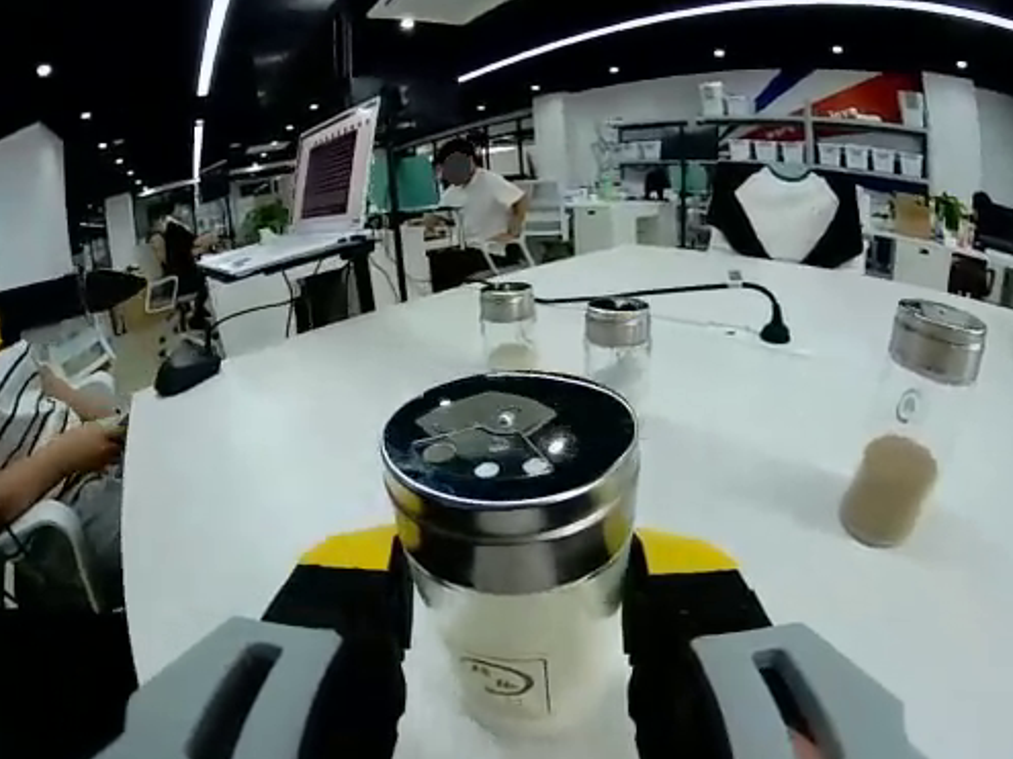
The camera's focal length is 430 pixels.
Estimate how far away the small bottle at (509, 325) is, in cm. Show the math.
True size: about 4.2 cm
Edges: (482, 327), (535, 325)
Apparent size = sqrt((535 - 482)^2 + (327 - 325)^2) = 53 px
Depth = focal length * true size / apparent size = 430 * 4.2 / 53 = 34.1 cm
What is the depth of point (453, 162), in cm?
236.2
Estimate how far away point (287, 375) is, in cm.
42.8
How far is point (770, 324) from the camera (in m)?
0.422
